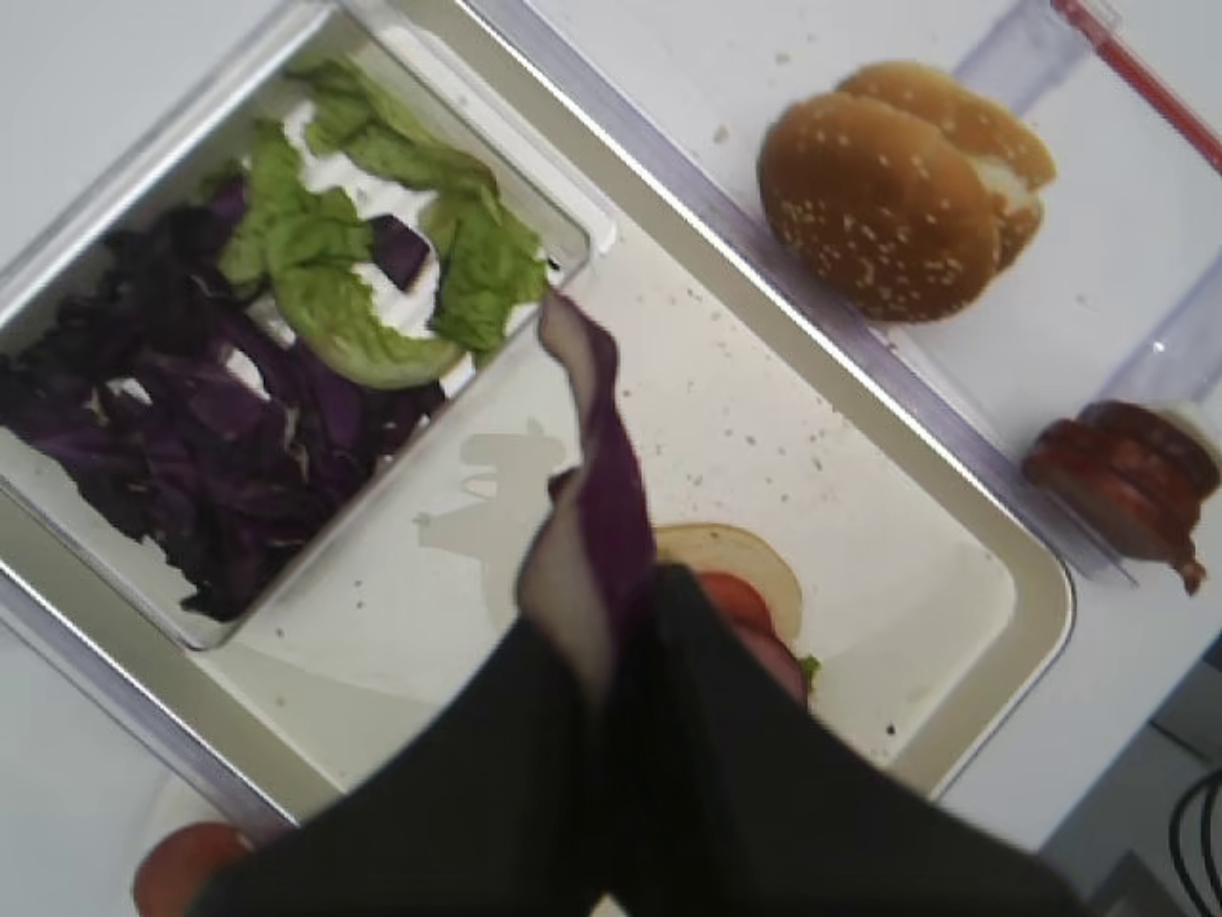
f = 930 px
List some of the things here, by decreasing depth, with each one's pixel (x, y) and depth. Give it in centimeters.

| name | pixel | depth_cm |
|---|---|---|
| red plastic stick | [1161, 98] | 38.6 |
| clear plastic container | [1135, 207] | 38.4 |
| metal tray | [930, 610] | 37.1 |
| green lettuce leaf | [358, 117] | 34.8 |
| green lettuce leaf | [493, 266] | 34.1 |
| shredded purple cabbage | [228, 203] | 34.0 |
| red tomato | [734, 597] | 33.8 |
| green lettuce leaf | [308, 245] | 33.6 |
| clear plastic container | [214, 127] | 32.9 |
| sesame burger bun | [1011, 159] | 30.0 |
| sesame burger bun | [879, 205] | 29.1 |
| red tomato | [168, 879] | 29.0 |

